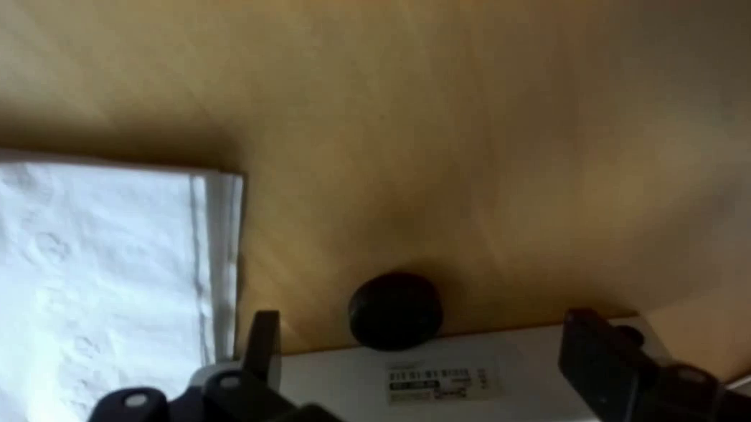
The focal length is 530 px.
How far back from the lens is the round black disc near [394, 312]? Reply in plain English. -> Looking through the camera, the round black disc near [394, 312] is about 16.6 cm away.
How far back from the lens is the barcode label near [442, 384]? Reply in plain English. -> Looking through the camera, the barcode label near [442, 384] is about 17.5 cm away.
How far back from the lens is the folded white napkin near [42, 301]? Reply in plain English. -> Looking through the camera, the folded white napkin near [42, 301] is about 16.1 cm away.
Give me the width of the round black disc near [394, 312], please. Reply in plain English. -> The physical width of the round black disc near [394, 312] comes out to 3.0 cm.
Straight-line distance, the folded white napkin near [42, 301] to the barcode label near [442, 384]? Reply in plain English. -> From the folded white napkin near [42, 301] to the barcode label near [442, 384] it is 12.9 cm.
